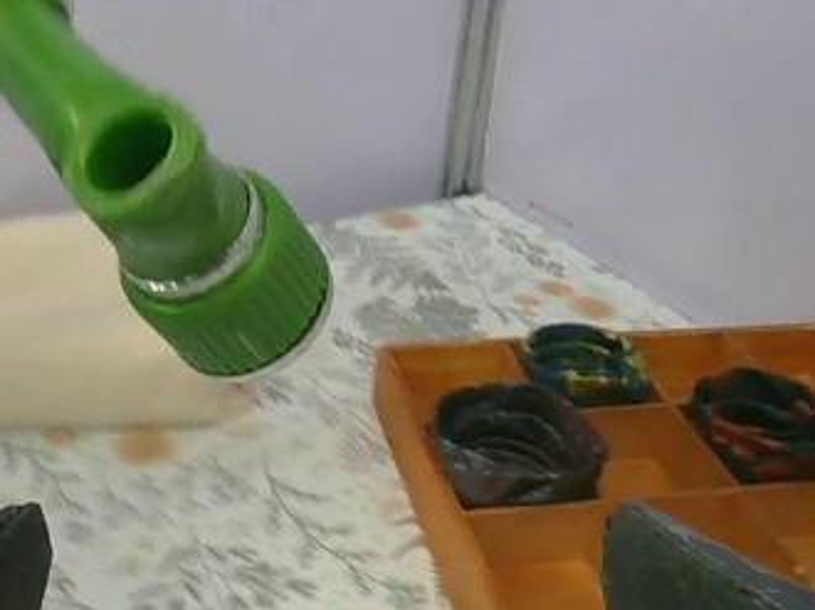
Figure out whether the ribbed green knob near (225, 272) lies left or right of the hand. left
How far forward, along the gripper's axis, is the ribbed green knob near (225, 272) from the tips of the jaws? 26 millimeters
